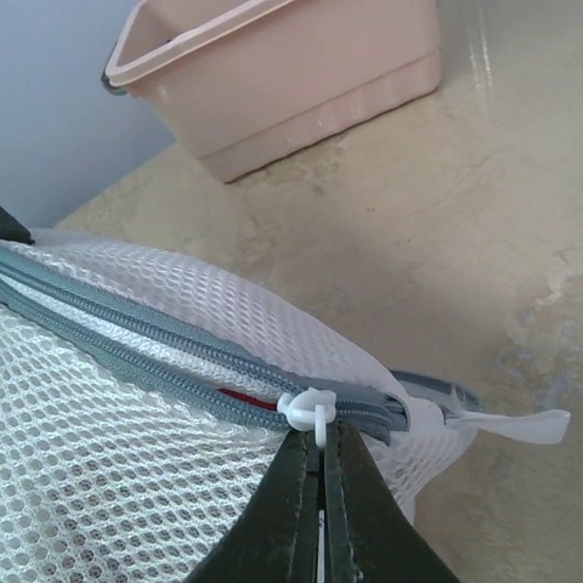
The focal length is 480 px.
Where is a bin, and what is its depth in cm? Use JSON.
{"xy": [253, 79], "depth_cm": 40.1}
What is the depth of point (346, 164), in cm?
43.4
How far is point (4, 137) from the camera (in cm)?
56.1
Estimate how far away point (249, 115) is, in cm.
42.8
